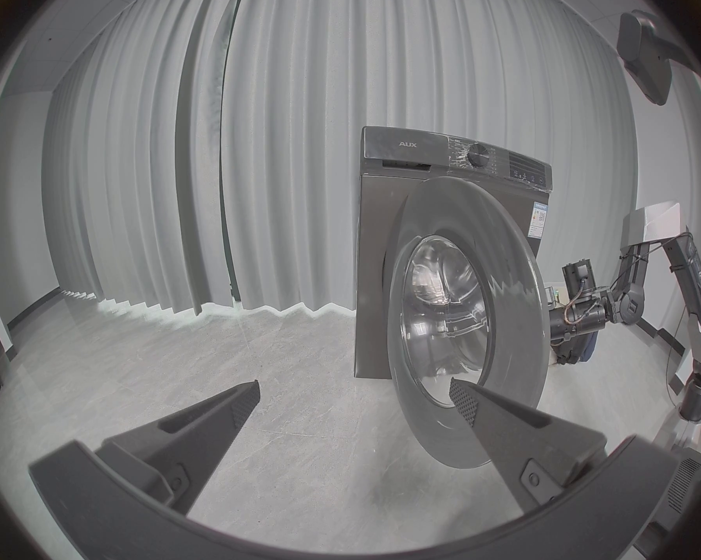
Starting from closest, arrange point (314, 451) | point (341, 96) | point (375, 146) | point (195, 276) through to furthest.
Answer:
1. point (375, 146)
2. point (314, 451)
3. point (341, 96)
4. point (195, 276)

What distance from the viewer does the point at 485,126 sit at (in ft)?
2.703

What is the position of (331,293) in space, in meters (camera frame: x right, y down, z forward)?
(-0.107, 0.079, 1.152)

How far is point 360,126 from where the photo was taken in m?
0.828

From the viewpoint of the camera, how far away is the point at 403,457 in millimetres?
477

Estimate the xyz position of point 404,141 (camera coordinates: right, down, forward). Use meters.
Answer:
(0.131, -0.336, 0.429)

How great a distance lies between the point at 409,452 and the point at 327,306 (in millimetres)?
873

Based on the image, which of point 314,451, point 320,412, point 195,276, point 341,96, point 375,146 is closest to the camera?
point 375,146

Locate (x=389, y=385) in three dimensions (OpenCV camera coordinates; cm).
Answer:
(15.1, 41.4, 73.5)

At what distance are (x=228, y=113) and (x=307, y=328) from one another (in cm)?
121.6

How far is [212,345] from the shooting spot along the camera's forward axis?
2.889 ft

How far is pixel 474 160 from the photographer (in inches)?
16.48

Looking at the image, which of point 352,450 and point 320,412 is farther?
point 320,412

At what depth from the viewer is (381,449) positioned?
1.649 ft

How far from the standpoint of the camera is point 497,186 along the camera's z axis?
1.484ft

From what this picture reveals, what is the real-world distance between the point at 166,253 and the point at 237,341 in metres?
0.632

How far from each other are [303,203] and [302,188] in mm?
76

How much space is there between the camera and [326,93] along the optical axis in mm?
780

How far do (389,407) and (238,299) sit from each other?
1.052m

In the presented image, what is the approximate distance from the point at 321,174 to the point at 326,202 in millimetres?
141

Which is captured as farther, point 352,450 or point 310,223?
point 310,223

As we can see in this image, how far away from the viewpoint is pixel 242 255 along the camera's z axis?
105.1cm

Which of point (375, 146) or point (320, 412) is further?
point (320, 412)
